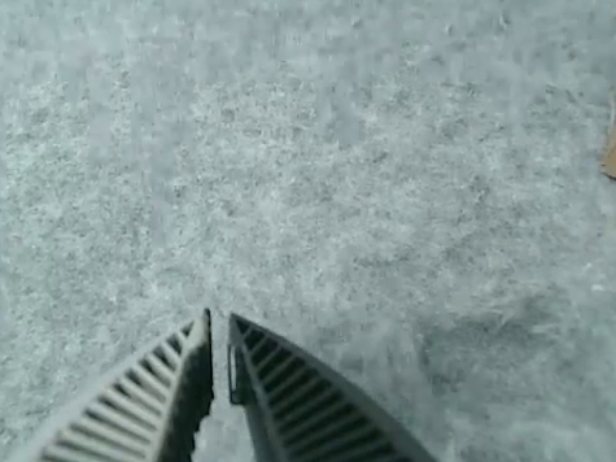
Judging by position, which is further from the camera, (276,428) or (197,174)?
(197,174)

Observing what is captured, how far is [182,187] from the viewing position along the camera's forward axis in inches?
8.77

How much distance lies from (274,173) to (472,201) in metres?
0.073

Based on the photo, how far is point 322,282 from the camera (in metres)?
0.200

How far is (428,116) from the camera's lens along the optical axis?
234mm

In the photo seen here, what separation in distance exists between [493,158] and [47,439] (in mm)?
184

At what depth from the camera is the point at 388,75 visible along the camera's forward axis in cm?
24.5

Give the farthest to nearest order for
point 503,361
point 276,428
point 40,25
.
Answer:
point 40,25 → point 503,361 → point 276,428

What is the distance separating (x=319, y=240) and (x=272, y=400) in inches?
4.34

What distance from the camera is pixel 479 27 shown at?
10.07 inches

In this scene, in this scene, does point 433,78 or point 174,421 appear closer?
point 174,421

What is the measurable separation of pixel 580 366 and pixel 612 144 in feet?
0.263

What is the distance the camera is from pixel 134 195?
223mm

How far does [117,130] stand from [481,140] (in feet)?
0.477

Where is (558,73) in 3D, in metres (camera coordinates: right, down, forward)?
(0.100, -0.063, 0.242)

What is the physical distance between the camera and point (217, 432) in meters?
0.178

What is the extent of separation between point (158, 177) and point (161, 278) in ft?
0.144

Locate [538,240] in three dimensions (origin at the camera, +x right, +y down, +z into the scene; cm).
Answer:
(7.9, 0.3, 20.7)

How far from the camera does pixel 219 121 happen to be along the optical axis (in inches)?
9.36

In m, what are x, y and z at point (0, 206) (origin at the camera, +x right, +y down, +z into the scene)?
(-0.121, -0.009, 0.224)

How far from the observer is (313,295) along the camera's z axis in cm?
19.8

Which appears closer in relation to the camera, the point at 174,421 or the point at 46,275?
the point at 174,421

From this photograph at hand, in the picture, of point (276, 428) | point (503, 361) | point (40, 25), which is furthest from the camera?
point (40, 25)
